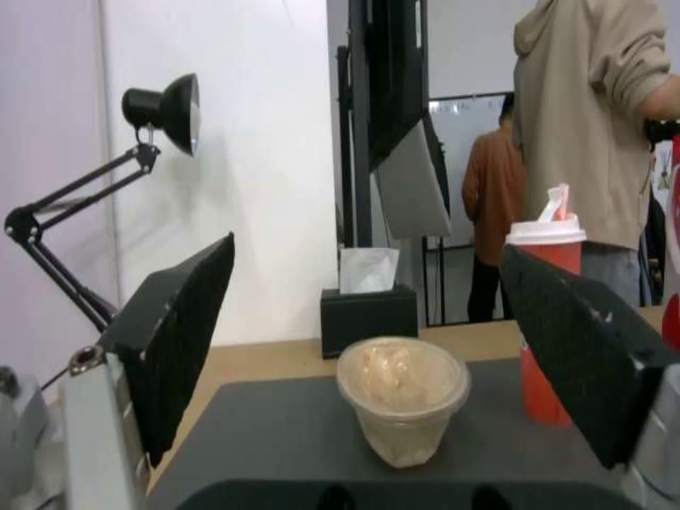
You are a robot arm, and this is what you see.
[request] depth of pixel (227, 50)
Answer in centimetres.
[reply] 82.0 cm
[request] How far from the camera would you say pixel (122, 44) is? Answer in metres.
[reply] 0.804 m
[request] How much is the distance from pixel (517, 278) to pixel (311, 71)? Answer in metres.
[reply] 0.810 m
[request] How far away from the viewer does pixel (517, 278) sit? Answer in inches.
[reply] 4.4 in
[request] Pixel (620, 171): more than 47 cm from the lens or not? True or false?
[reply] True
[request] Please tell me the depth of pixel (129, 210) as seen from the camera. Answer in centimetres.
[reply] 82.2 cm
